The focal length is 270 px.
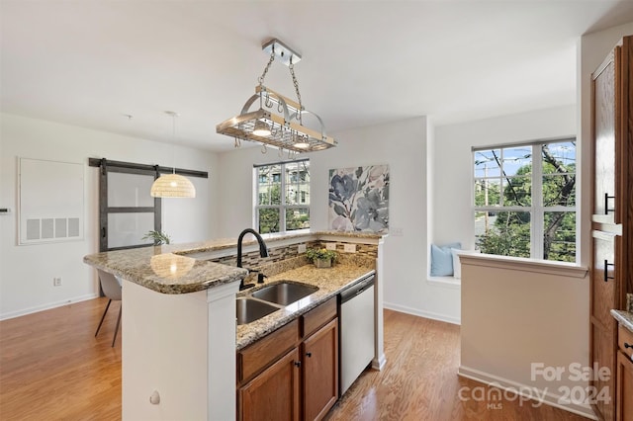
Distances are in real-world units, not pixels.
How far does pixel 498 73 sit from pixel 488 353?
7.92 ft

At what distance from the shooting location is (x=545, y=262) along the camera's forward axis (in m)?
2.01

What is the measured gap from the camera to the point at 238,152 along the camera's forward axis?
5.77 metres

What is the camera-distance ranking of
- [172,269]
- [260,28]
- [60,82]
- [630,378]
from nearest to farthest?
[172,269], [630,378], [260,28], [60,82]

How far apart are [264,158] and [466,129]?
11.4 feet

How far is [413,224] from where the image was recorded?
3.68 m

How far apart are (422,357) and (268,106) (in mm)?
2598

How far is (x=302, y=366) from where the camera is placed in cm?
153

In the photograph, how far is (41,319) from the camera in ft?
11.2

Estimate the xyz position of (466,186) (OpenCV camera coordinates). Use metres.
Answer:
(2.12, -0.34, 3.86)

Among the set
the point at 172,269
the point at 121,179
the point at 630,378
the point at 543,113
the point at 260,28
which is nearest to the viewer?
the point at 172,269

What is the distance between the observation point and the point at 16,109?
328cm

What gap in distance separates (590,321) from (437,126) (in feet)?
9.68

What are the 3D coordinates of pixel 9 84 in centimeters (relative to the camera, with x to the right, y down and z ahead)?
(-297, -122, 264)

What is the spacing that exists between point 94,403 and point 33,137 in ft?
11.8

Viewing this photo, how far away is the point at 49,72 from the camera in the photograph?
7.87 ft

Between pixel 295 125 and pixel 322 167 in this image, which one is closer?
pixel 295 125

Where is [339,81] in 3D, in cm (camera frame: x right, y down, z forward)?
(22, -123, 260)

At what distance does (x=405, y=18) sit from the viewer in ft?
5.67

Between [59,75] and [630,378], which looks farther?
[59,75]

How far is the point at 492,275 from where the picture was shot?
7.20 feet

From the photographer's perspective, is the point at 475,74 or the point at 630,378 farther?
the point at 475,74

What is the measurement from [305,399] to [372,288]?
1018mm
